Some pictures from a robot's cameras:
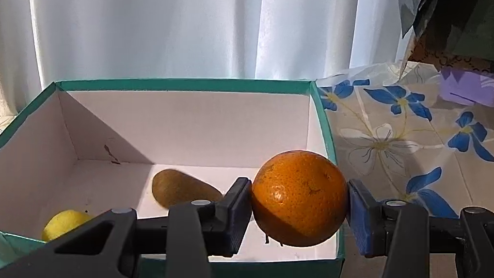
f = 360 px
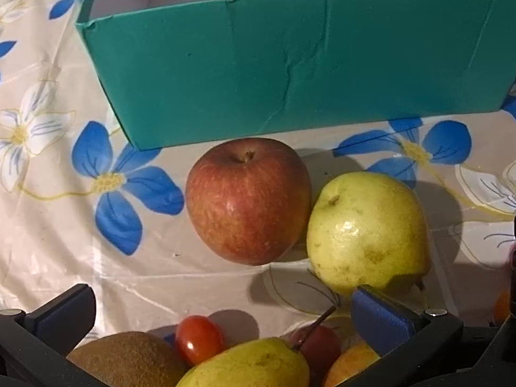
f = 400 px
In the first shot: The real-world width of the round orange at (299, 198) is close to 33 mm.
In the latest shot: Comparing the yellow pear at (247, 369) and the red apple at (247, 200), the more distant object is the red apple.
